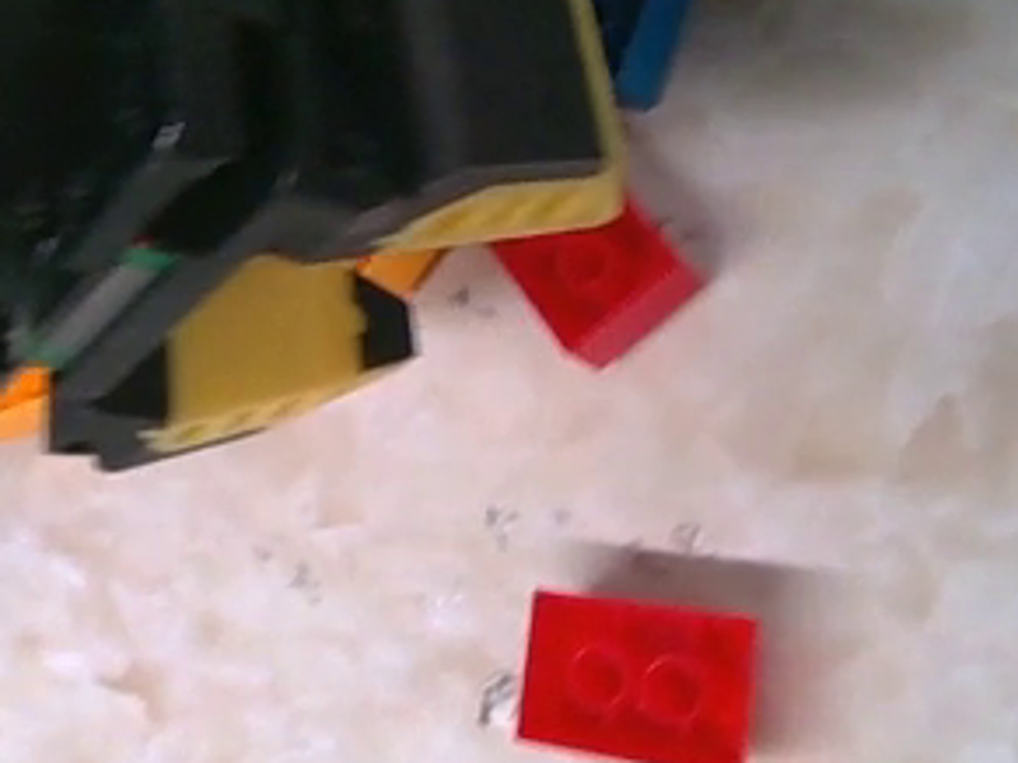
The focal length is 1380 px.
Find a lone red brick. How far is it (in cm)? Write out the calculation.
Location: (638, 684)
Endpoints: (524, 663), (758, 702)
Span in pixels = √((758 - 524)² + (702 - 663)²) = 237 px
Physical span ≈ 4.8 cm
Distance from the camera = focal length × physical span / span in pixels = 1380 × 4.8 / 237 = 27.9 cm
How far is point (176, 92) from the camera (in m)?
0.17
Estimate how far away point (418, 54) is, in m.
0.19
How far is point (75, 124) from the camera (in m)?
0.19
